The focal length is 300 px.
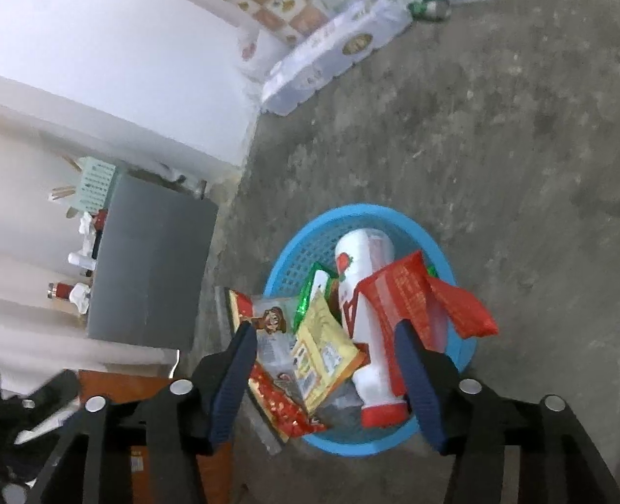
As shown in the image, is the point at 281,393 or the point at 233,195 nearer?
the point at 281,393

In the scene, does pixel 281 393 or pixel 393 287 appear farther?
pixel 281 393

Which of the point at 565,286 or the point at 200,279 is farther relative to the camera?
the point at 200,279

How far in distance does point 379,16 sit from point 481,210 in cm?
60.1

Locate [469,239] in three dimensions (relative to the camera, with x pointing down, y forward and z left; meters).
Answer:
(-0.021, 0.409, -0.237)

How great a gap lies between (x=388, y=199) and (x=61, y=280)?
118.1cm

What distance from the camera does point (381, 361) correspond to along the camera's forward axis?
0.728 feet

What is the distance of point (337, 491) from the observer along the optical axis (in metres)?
0.437

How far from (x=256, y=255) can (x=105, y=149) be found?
0.684m

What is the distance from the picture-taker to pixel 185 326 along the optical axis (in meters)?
0.989

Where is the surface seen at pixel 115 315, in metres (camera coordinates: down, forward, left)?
(0.197, 0.820, 0.629)

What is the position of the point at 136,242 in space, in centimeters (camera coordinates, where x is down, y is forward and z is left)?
(-3.6, 87.6, 56.4)

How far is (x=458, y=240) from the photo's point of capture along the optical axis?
1.388 ft

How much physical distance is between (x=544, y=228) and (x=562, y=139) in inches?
6.15

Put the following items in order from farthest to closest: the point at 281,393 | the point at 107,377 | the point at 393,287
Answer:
the point at 107,377 → the point at 281,393 → the point at 393,287

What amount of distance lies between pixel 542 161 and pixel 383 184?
30.3 cm

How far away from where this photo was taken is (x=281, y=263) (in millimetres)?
368

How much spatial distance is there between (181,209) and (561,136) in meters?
1.063

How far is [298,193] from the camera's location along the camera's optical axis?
2.473ft

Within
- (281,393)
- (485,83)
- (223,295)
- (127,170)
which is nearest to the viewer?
(281,393)

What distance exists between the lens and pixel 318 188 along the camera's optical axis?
701 millimetres

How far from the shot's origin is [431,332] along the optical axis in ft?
0.689

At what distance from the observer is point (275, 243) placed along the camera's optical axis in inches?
30.25
